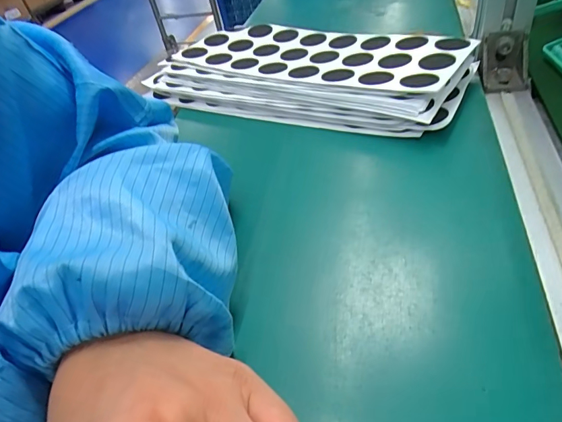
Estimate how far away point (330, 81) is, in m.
0.38
